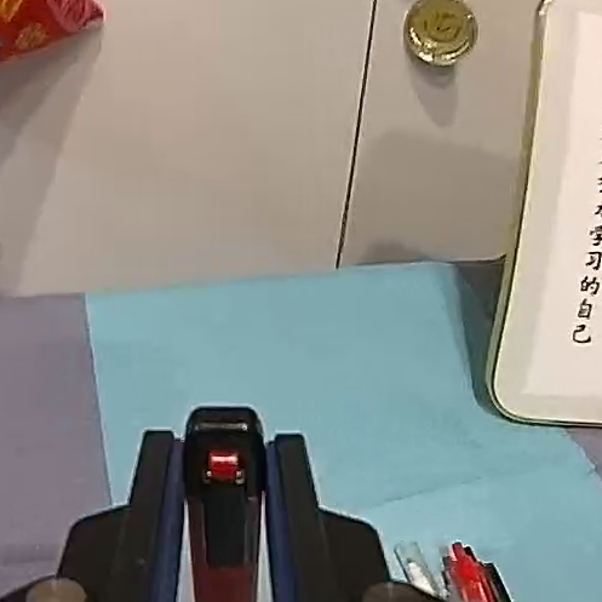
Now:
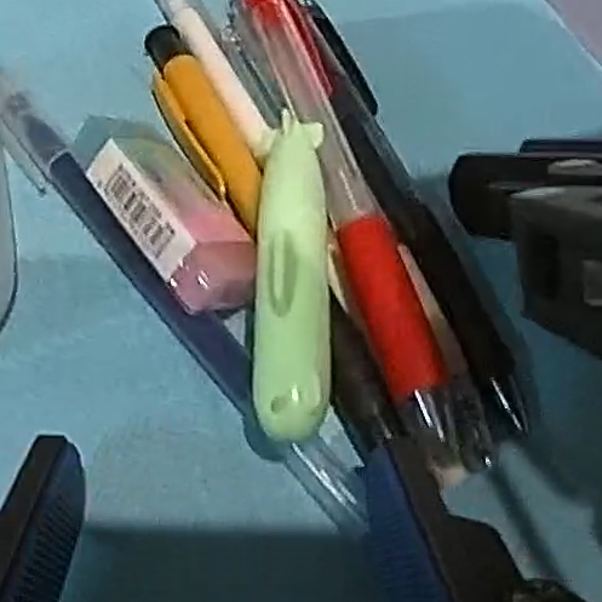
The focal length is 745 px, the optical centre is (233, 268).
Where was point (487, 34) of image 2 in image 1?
[592, 568]
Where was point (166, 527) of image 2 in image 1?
out of view
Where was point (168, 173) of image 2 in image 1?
out of view
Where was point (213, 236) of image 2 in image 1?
out of view
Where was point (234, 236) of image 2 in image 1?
out of view
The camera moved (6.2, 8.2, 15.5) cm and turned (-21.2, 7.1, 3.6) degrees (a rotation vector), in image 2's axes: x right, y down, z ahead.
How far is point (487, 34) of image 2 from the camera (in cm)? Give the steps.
Match in image 1: (592, 568)
Lens distortion: too large to triangulate
Estimated depth ≈ 21.1 cm
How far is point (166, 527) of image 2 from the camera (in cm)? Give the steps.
Match in image 1: out of view, so can't triangulate
Estimated depth ≈ 12.7 cm
